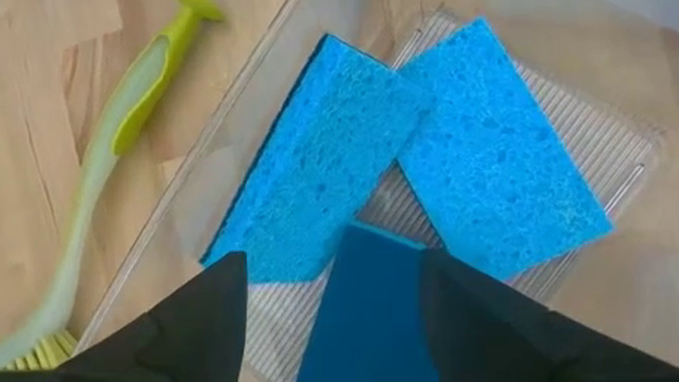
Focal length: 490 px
**Question:** Camera distance of pixel (594, 153)? Tell me briefly.
**Answer:** 227 mm from the camera.

**Question:** Need the closer of pixel (84, 60) and pixel (400, 129) to the camera. Tell me briefly.
**Answer:** It looks like pixel (400, 129) is nearer.

**Question:** Need the closer of pixel (59, 14) and pixel (588, 253) to the camera. Tell me briefly.
**Answer:** Looks like pixel (588, 253).

**Question:** distance from pixel (59, 14) to pixel (594, 153)? Tell me briefly.
**Answer:** Estimated: 292 mm.

**Question:** Is pixel (409, 297) less than 90 mm out from the lens?
**Answer:** no

**Question:** Distance from camera to pixel (252, 141): does it exceed 100 mm?
**Answer:** yes

**Question:** How far apart, point to point, are pixel (588, 253) and pixel (84, 60)? Tell me briefly.
**Answer:** It's about 280 mm.

